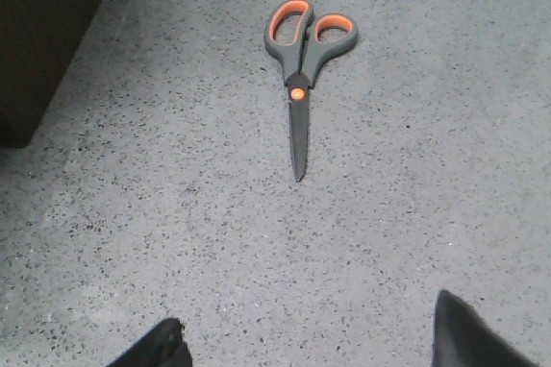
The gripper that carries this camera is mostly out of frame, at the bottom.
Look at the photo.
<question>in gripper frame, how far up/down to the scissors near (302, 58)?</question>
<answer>5.8 centimeters up.</answer>
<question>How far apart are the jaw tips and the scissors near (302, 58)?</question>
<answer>Around 31.9 centimeters.</answer>
